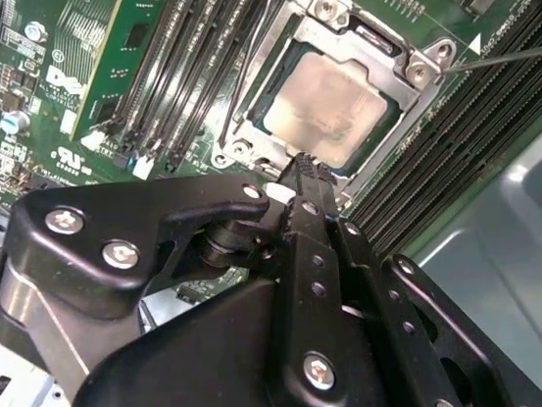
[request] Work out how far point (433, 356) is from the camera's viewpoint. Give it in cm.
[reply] about 8.0 cm
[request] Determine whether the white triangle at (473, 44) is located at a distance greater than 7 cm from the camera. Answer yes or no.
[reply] yes
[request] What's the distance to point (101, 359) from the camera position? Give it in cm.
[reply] about 6.0 cm
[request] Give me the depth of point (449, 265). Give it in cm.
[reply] about 19.2 cm
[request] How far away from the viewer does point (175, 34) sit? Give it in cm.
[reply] about 15.8 cm
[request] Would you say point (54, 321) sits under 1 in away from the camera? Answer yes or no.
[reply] no
